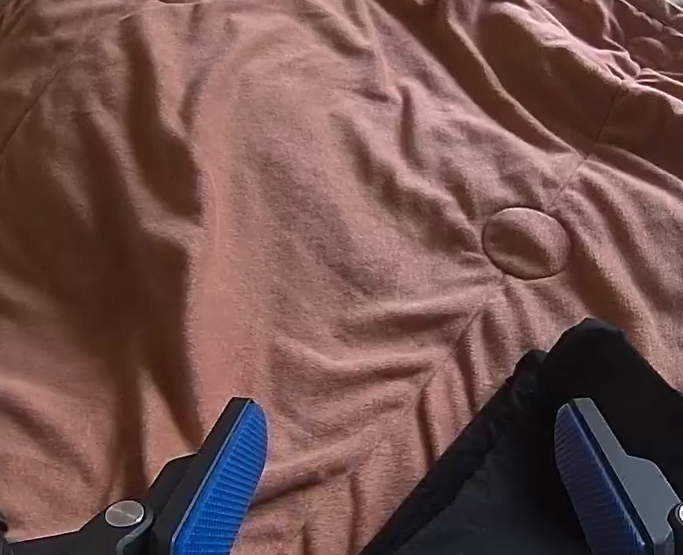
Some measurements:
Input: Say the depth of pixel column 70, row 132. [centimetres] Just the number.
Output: 30.9
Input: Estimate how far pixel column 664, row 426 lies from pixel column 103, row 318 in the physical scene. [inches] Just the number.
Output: 12.0
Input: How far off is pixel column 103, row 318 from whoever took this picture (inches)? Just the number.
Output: 11.8
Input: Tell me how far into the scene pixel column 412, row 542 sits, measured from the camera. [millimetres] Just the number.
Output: 193
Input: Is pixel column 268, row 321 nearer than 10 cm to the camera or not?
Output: No.
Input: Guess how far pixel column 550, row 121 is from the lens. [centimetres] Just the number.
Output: 37.4
